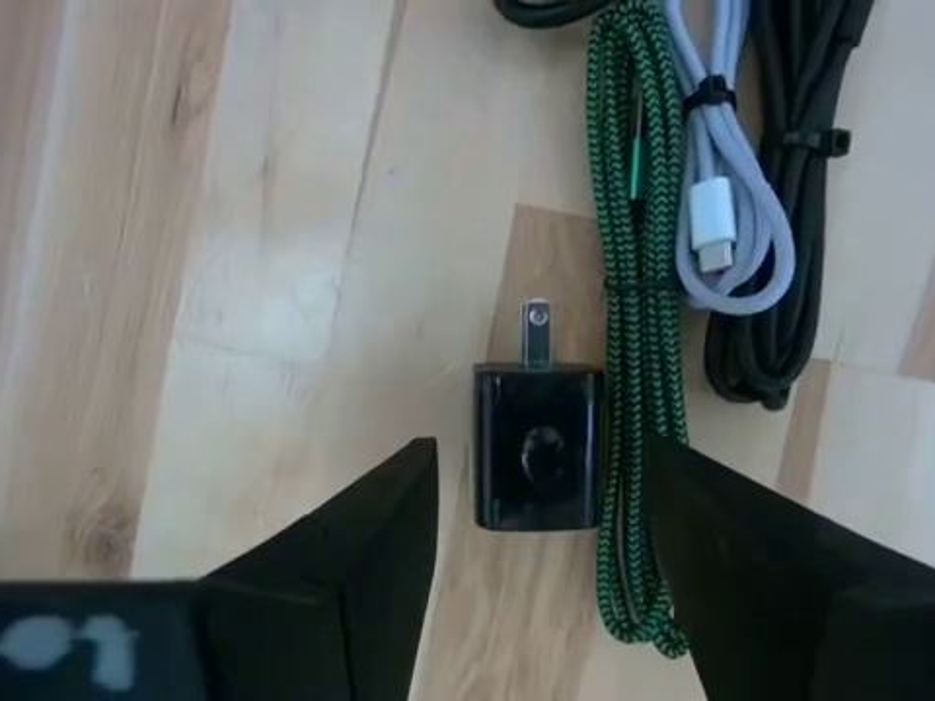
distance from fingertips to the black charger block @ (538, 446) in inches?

1.5 inches

